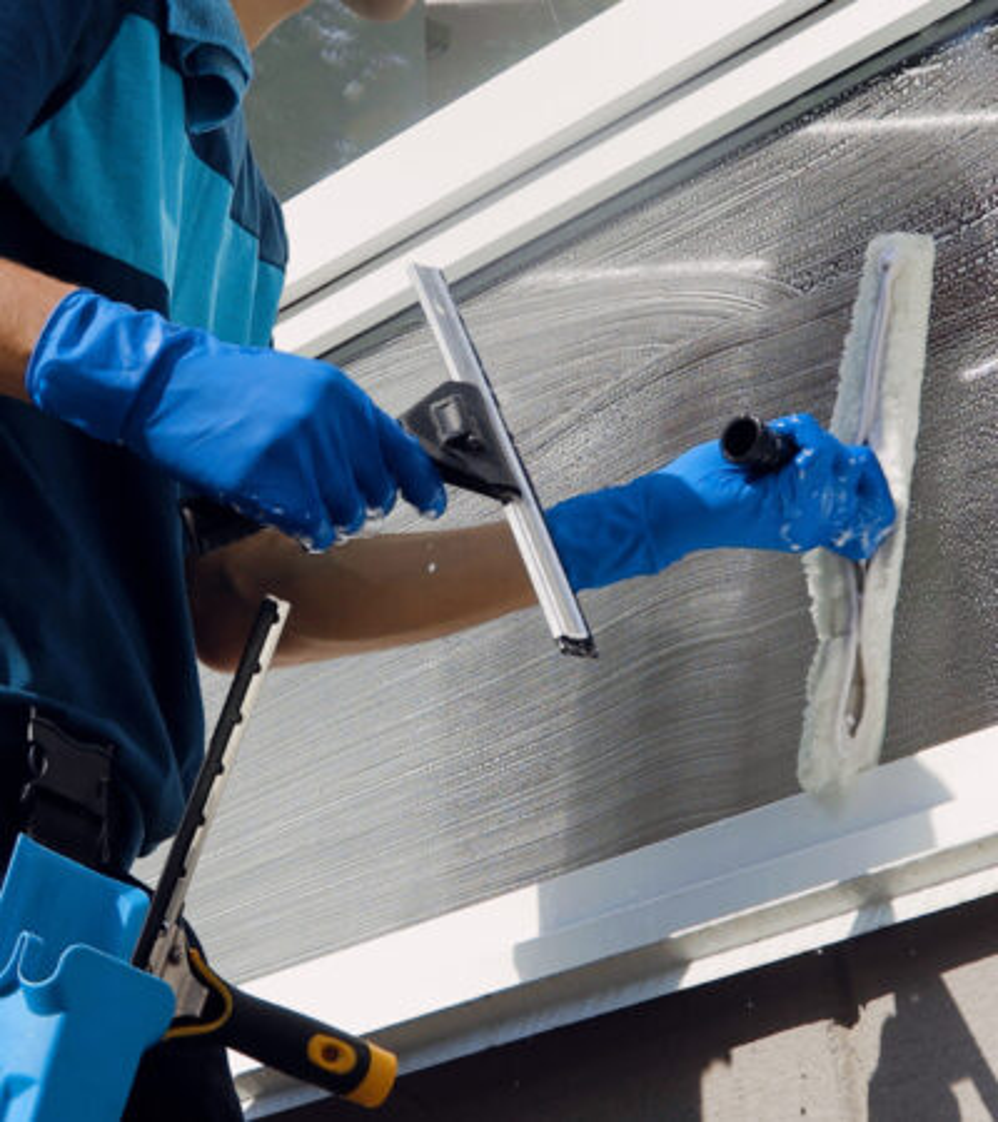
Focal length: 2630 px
- How long is the window scrubber?
a: 0.35 m
b: 0.18 m
- a
- how long the squeegee near (487, 455) in real life
a: 0.17 m
b: 0.24 m
- b
- What's the depth to the blue rubber glove near (230, 420)?
a: 4.43 m
b: 0.79 m
c: 1.41 m
d: 2.50 m
- c
- Compute the depth of the squeegee near (487, 455) in camera coordinates.
a: 3.13 m
b: 14.23 m
c: 6.68 m
d: 1.47 m
- d
- How far is the squeegee near (487, 455) away from the blue rubber glove near (230, 420)?
a: 0.08 m
b: 0.29 m
c: 0.15 m
- c
